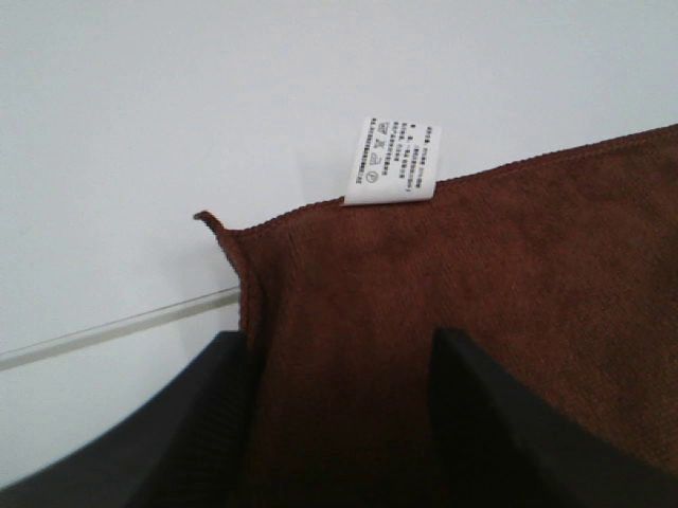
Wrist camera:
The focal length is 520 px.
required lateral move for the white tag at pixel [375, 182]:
Right
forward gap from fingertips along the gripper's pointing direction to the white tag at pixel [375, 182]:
7 centimeters
